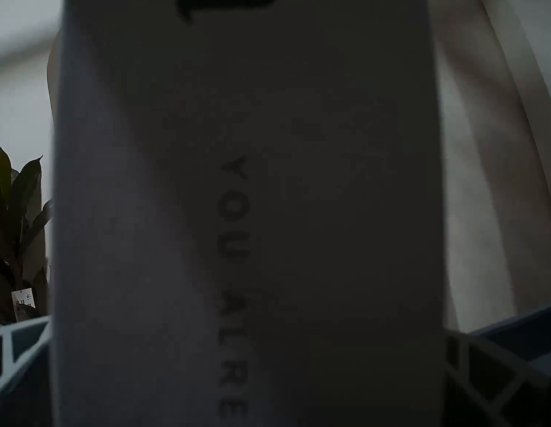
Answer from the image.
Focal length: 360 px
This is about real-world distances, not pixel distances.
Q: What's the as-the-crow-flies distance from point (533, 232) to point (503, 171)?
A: 0.32 m
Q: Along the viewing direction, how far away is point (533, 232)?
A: 1.63 m
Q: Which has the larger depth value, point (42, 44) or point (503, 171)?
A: Point (503, 171)
